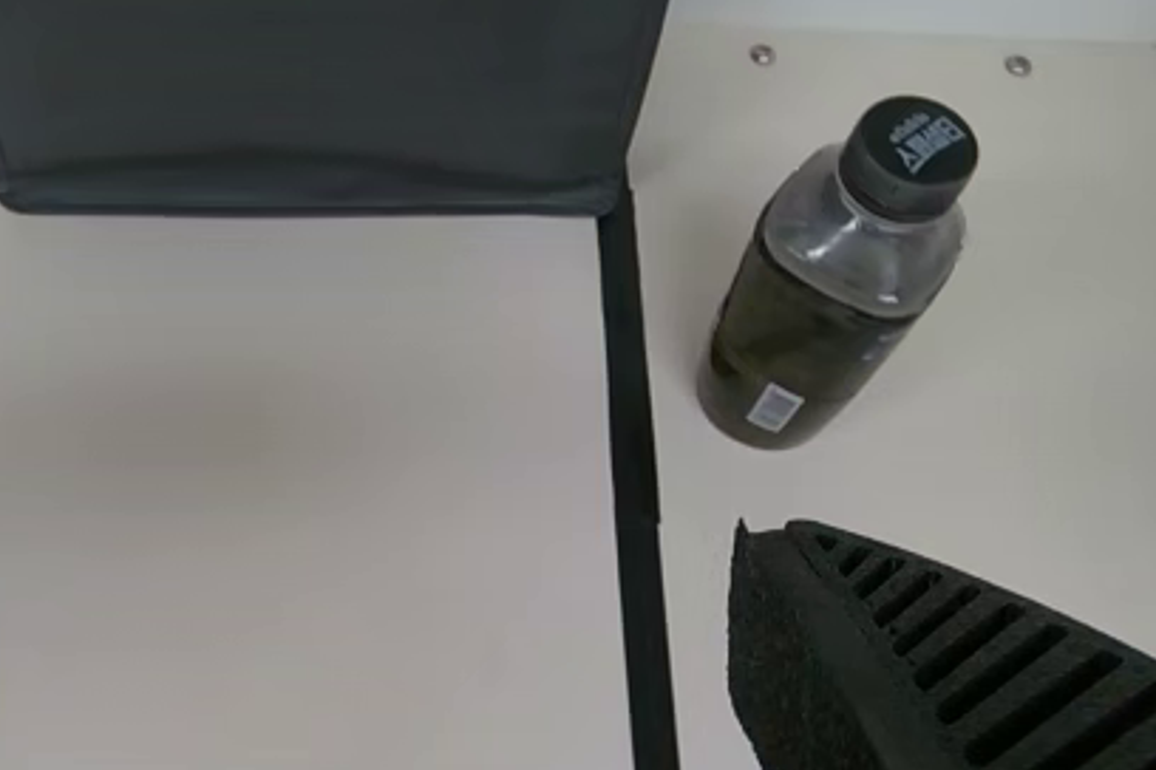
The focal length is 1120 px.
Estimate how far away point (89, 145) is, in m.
0.493
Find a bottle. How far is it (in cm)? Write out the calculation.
Pixel: (862, 233)
Edges: (765, 212), (909, 327)
Span in the image = √((909 − 765)² + (327 − 212)²) = 184 px
Physical span ≈ 6.4 cm
Distance from the camera = focal length × physical span ÷ span in the image = 1120 × 6.4 ÷ 184 = 39.0 cm
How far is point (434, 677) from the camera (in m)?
0.441
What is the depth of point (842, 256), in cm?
37.6
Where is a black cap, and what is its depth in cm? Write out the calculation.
Pixel: (910, 148)
Edges: (873, 211), (944, 105)
Span in the image = √((944 − 873)² + (211 − 105)²) = 128 px
Physical span ≈ 4.3 cm
Distance from the camera = focal length × physical span ÷ span in the image = 1120 × 4.3 ÷ 128 = 37.6 cm
